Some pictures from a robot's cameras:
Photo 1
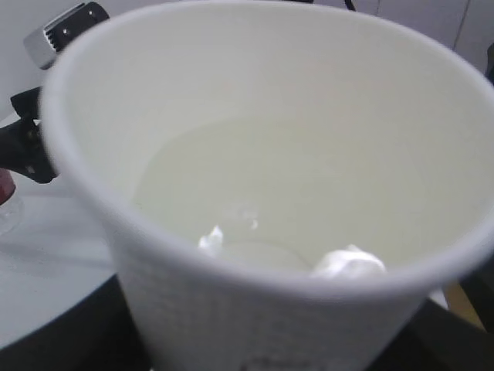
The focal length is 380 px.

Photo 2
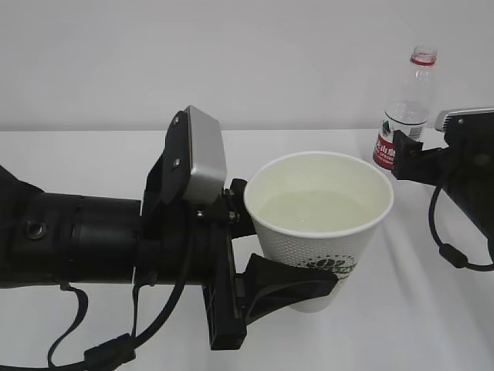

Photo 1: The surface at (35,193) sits 43.0 centimetres from the camera.
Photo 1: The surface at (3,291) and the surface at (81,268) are 6.4 centimetres apart.
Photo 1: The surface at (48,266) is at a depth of 35.2 centimetres.
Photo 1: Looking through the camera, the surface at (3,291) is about 33.1 centimetres away.
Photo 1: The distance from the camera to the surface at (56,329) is 6.8 centimetres.
